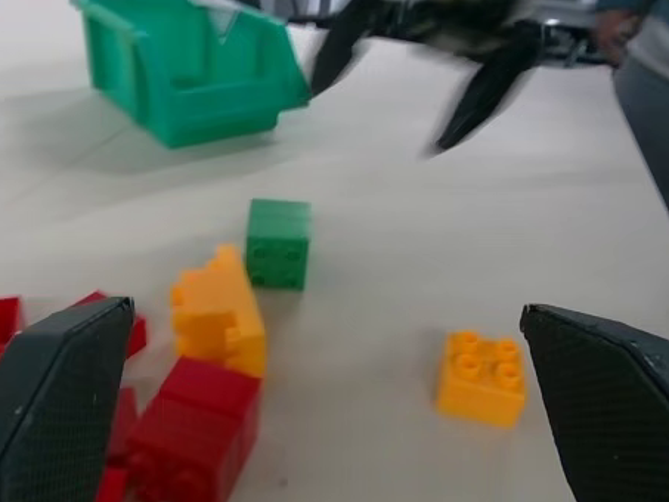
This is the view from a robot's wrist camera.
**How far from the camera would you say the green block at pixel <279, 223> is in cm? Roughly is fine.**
29

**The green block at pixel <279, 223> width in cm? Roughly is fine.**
3

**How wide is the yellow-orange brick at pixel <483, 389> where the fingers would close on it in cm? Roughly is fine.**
3

